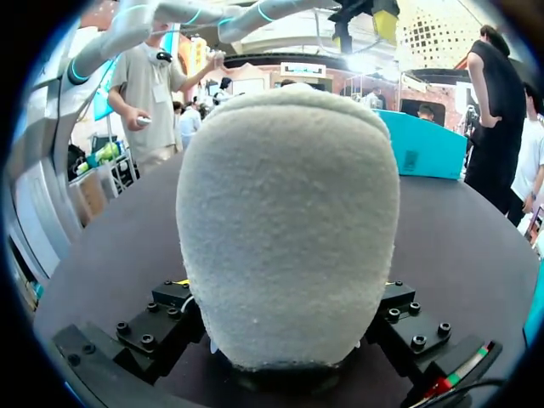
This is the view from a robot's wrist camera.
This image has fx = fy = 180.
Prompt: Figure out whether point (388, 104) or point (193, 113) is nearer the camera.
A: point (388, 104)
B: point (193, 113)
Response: B: point (193, 113)

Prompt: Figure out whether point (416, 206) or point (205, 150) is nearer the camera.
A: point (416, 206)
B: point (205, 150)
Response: B: point (205, 150)

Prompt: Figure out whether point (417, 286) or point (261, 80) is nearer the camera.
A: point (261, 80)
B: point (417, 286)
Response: B: point (417, 286)

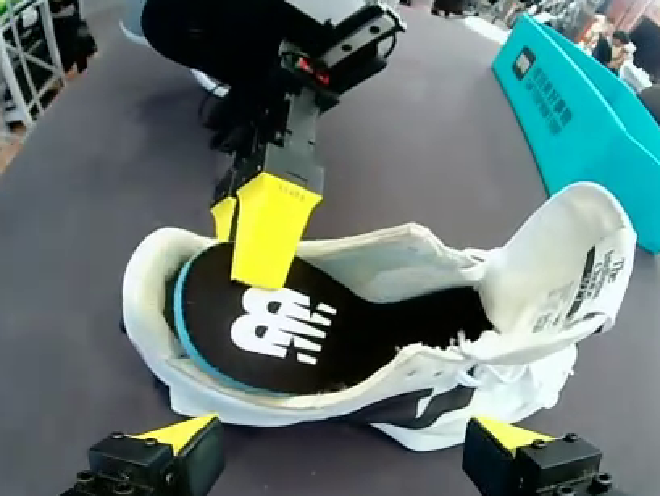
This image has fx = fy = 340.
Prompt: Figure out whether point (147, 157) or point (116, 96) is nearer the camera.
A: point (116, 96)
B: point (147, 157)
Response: B: point (147, 157)

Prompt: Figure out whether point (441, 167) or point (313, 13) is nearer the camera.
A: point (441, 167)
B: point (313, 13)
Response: B: point (313, 13)

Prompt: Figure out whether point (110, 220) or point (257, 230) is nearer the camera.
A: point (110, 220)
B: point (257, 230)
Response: B: point (257, 230)

